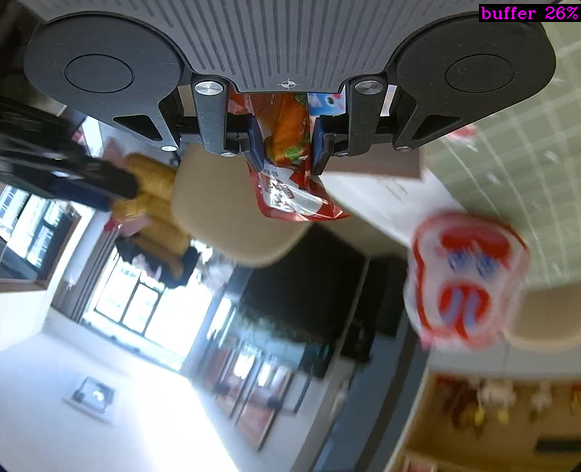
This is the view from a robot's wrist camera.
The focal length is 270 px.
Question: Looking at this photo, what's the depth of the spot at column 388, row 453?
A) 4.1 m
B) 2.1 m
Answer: B) 2.1 m

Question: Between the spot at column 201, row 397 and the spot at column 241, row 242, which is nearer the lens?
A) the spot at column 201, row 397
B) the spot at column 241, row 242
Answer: B) the spot at column 241, row 242

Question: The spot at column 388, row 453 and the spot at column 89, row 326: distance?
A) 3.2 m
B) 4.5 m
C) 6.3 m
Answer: B) 4.5 m

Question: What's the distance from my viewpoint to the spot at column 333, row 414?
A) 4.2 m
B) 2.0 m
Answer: B) 2.0 m

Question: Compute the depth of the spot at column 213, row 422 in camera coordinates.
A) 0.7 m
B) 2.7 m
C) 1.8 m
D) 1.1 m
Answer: B) 2.7 m

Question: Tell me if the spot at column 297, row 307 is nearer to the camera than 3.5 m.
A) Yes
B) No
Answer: A) Yes

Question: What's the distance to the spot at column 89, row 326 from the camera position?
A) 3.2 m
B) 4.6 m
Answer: A) 3.2 m

